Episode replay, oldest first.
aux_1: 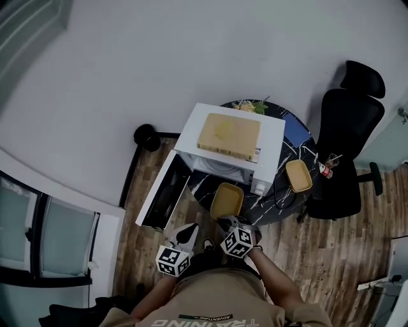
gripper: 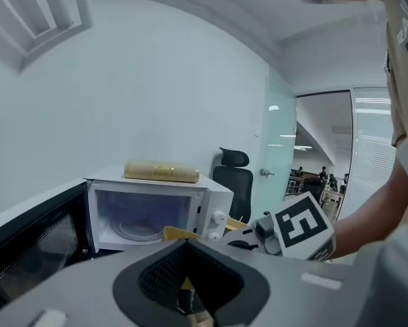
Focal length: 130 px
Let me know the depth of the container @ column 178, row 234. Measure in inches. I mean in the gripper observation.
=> 10.8 inches.
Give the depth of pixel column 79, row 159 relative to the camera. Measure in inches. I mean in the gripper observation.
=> 25.1 inches.
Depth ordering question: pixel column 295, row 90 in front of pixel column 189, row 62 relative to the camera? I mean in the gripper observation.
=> No.
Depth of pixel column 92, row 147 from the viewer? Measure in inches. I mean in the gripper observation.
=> 26.7 inches.
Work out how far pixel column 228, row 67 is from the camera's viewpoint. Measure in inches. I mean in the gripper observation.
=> 45.6 inches.
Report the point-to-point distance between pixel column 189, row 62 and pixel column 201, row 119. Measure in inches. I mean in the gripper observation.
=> 20.3 inches.
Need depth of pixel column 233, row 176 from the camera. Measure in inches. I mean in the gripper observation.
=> 44.9 inches.
